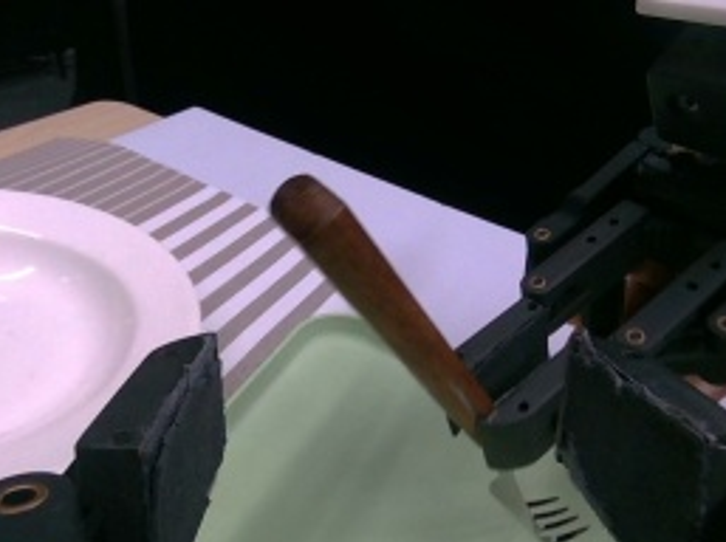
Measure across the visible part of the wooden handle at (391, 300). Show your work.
True size ~ 1.1 cm
Edges: (369, 320), (405, 289)
Size in the image = sqrt((405 - 369)**2 + (320 - 289)**2) = 48 px
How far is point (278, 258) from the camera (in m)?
0.404
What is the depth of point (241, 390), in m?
0.288
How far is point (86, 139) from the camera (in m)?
0.488
